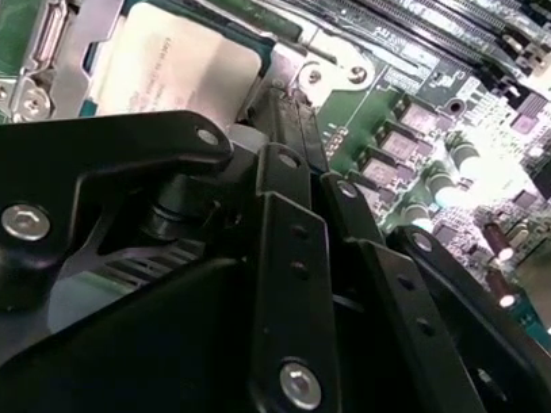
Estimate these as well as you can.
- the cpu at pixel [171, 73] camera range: 0.15 m
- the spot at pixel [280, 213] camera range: 0.10 m
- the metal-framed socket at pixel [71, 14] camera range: 0.14 m
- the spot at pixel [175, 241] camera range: 0.11 m
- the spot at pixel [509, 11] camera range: 0.14 m
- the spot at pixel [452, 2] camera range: 0.14 m
